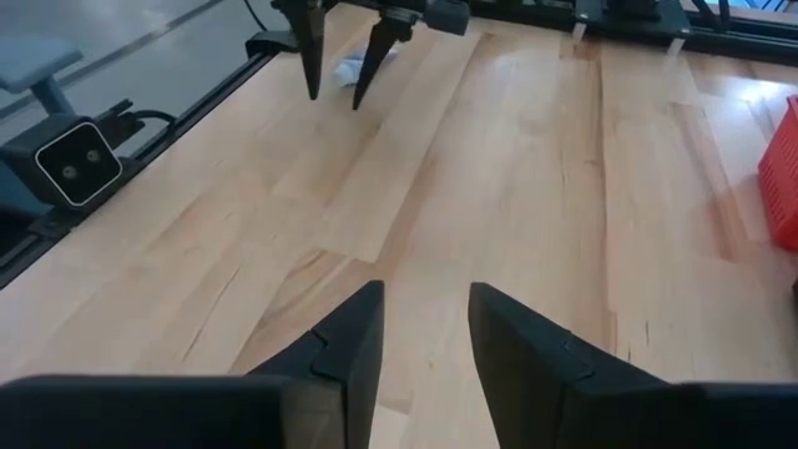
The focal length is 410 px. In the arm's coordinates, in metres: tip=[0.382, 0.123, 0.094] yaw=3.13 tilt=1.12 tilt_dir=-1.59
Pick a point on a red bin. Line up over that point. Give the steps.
Red bin: at (774, 164)
Spot straight below the gripper: (413, 427)
Offset right in the picture ≈ 0.265 m
Offset up in the picture ≈ 0.175 m
Picture right, in the arm's axes = (cos(yaw), sin(yaw)) = (cos(3.13), sin(3.13)) = (-1.000, 0.012)
Picture up, in the arm's axes = (-sin(yaw), cos(yaw)) = (-0.012, -1.000)
Move = offset right * picture right + offset up * picture up = 0.265 * (-1.000, 0.012) + 0.175 * (-0.012, -1.000) = (-0.267, -0.172) m
Goal = tip + move = (0.382, 0.123) + (-0.267, -0.172) = (0.115, -0.049) m
Distance to move = sqrt((-0.267)^2 + (-0.172)^2) = 0.318 m
Lined up before moving (within 0.02 m)? 0.318 >= 0.02, so no
